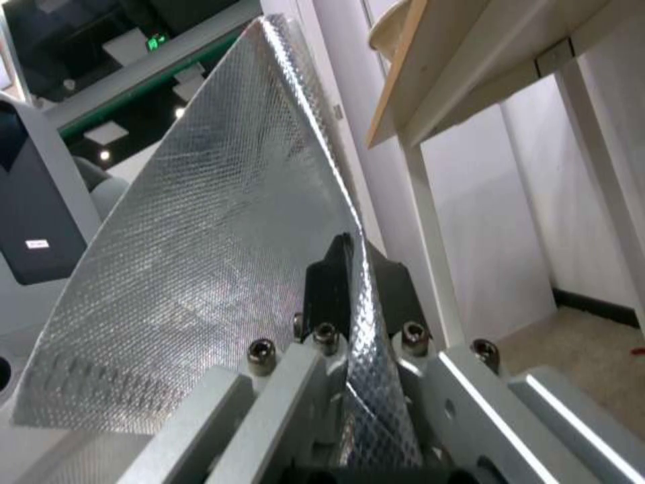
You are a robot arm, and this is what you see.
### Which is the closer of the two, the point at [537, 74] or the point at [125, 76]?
The point at [537, 74]

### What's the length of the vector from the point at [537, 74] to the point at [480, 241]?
66.2 centimetres

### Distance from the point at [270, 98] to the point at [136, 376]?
12.8 centimetres

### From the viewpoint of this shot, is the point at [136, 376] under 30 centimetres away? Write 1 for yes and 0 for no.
1

